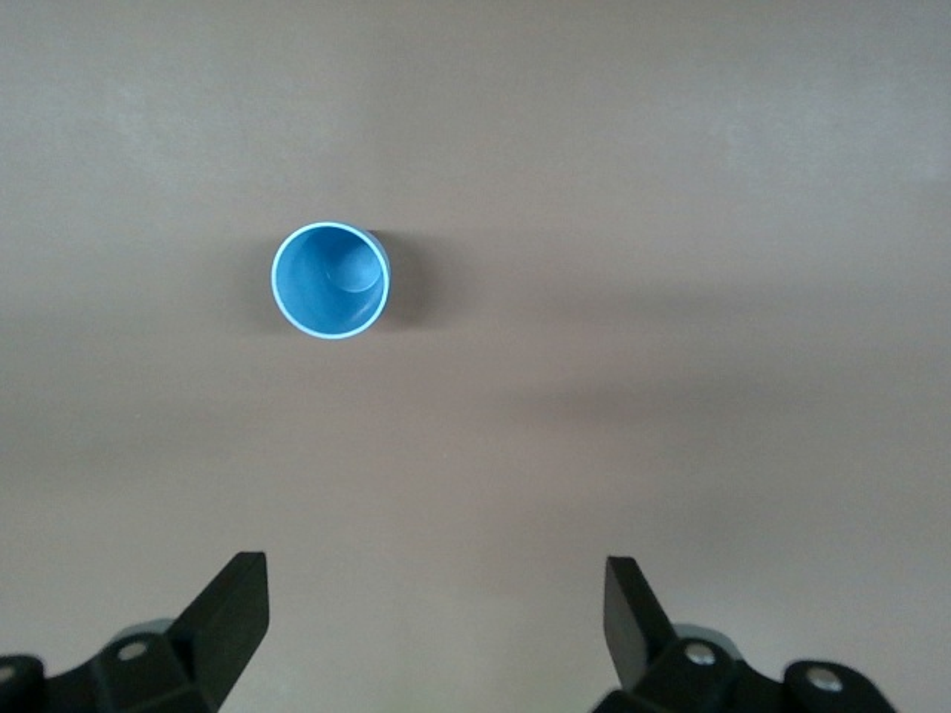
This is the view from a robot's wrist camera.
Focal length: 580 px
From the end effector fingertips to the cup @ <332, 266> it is 14.3 in.
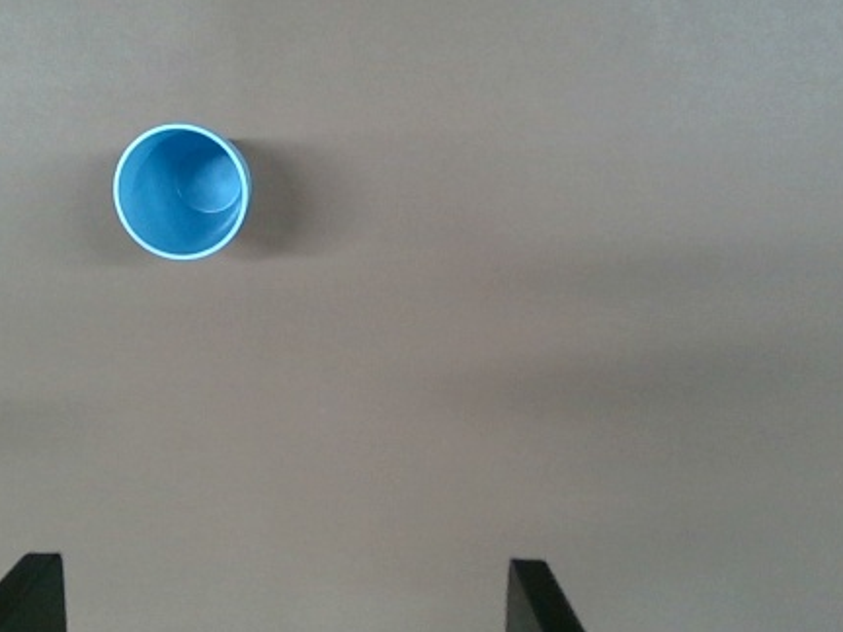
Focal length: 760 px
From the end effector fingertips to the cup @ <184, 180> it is 16.4 in.
